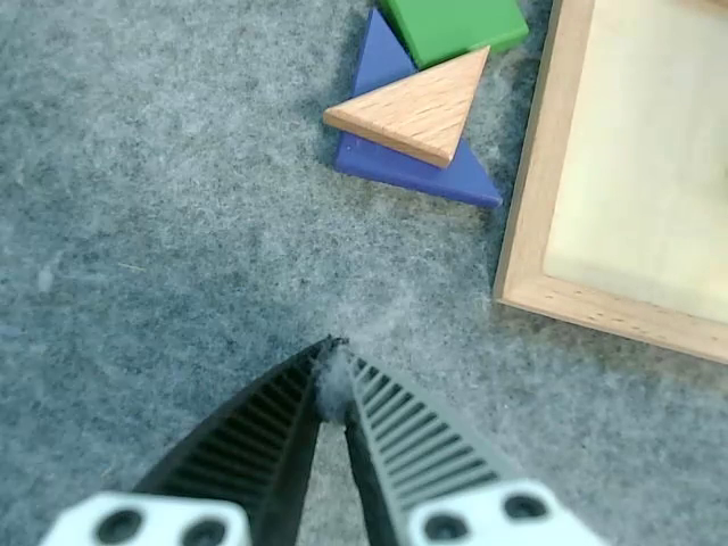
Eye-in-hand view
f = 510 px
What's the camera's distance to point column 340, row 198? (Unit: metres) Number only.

0.145

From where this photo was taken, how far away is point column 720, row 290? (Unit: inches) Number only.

5.9

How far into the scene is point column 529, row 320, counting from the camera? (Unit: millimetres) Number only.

144

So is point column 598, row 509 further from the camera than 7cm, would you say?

Yes.

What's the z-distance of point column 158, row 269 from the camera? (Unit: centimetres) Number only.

13.8

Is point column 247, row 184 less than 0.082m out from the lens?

No.

